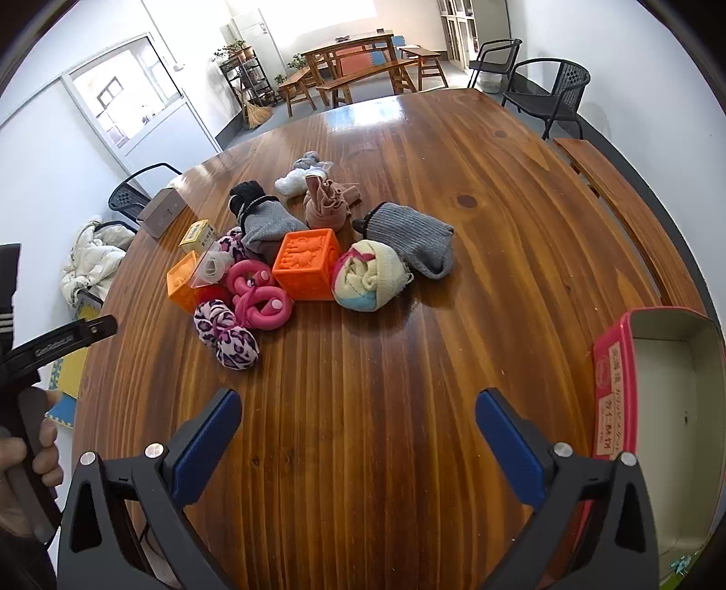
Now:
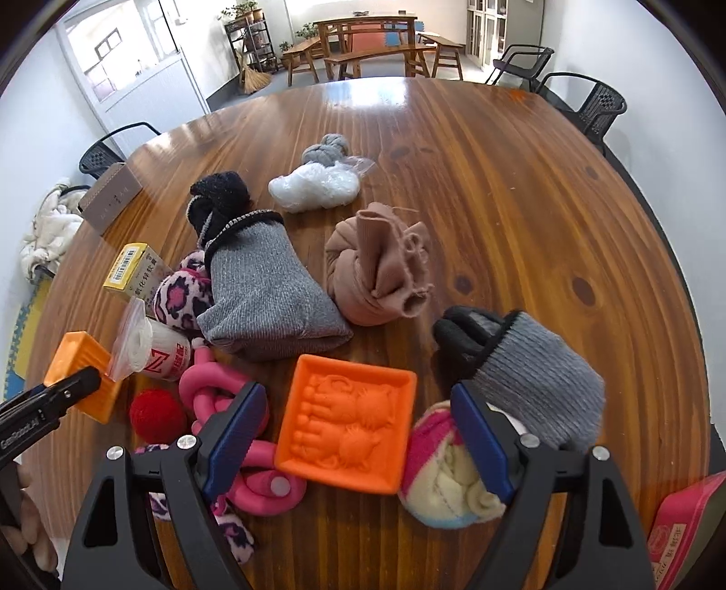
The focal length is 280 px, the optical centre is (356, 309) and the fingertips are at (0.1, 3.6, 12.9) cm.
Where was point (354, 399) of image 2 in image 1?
[306, 243]
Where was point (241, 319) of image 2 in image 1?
[263, 231]
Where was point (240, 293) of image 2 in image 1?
[261, 225]
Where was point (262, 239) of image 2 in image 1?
[269, 206]
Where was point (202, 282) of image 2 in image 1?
[238, 241]
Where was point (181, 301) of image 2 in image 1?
[227, 248]
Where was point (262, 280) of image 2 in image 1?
[271, 219]
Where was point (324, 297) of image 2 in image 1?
[301, 223]
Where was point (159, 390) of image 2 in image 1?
[215, 288]
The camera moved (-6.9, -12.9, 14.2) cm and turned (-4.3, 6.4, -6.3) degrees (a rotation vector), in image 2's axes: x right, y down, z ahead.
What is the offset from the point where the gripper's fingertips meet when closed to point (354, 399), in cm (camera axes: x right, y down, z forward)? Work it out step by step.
Same point in image 1: (306, 243)
Lens distortion: small
With the camera's turn undone = (306, 243) rotated by (4.3, -6.4, 6.3) degrees = (281, 211)
Shift in y = 211 - 399 = -188 px
Pixels from centre = 211 - 309 = -98 px
Depth = (focal length × move down - pixels from centre × move ahead) / shift = (280 × (-12.9) - (-98) × 14.2) / (-188) = (-3612 - (-1391.6)) / (-188) = -2220.4 / (-188) = 11.8 cm
Right of the camera ≈ -0.1 cm
Down from the camera ≈ 4.0 cm
From the fingertips = (right, down, depth) - fingertips = (-0.1, 4.0, 11.8) - (0.1, 3.6, 12.9) = (-0.2, 0.4, -1.1) cm
Between the fingers? yes
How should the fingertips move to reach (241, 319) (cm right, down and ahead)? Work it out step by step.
Same point in image 1: (263, 231)
Lens distortion: too large to triangulate
Depth ≈ 13.5 cm
Right of the camera ≈ -5.9 cm
Down from the camera ≈ 0.5 cm
From the fingertips = (right, down, depth) - fingertips = (-5.9, 0.5, 13.5) - (0.1, 3.6, 12.9) = (-6.0, -3.1, 0.6) cm
Between the fingers? no
